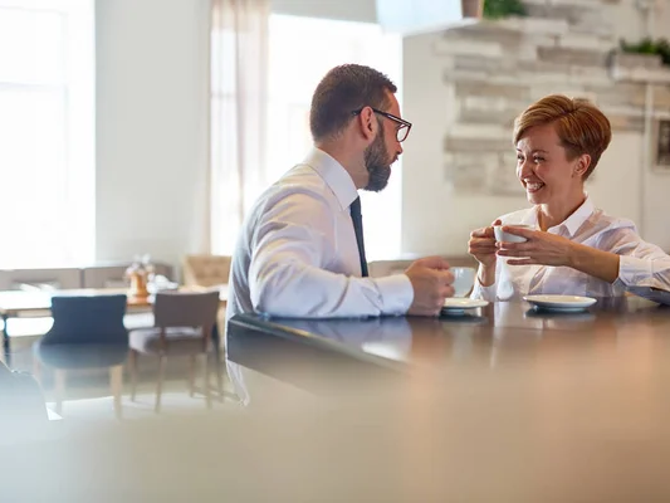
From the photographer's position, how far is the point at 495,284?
2.61 metres

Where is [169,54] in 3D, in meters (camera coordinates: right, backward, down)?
(-1.30, -7.41, -1.54)

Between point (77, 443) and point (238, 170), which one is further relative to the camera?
point (238, 170)

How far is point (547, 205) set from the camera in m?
2.72

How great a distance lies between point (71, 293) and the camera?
608 centimetres

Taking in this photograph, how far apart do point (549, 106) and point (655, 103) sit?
23.5 feet

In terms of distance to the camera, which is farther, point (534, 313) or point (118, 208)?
point (118, 208)

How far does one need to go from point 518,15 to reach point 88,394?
5111mm

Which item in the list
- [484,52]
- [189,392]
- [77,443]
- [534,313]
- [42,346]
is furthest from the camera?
[484,52]

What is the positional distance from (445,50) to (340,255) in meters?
6.68

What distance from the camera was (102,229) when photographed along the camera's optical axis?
726 centimetres

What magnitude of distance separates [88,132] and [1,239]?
1065mm

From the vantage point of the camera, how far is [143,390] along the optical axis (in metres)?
6.79

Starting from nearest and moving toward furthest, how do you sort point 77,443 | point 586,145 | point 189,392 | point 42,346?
point 77,443 < point 586,145 < point 42,346 < point 189,392

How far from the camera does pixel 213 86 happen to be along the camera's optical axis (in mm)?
7471

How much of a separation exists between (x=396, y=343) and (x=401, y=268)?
6.45 m

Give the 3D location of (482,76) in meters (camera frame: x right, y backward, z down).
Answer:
(1.33, -8.53, -1.58)

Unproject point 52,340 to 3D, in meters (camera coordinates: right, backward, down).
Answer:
(-1.58, -5.29, 0.50)

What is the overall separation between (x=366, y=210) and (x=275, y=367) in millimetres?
7078

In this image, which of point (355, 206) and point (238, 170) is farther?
point (238, 170)

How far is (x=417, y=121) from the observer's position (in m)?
8.37

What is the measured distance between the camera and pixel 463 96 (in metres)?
8.49

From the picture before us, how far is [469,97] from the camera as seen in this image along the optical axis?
8510mm
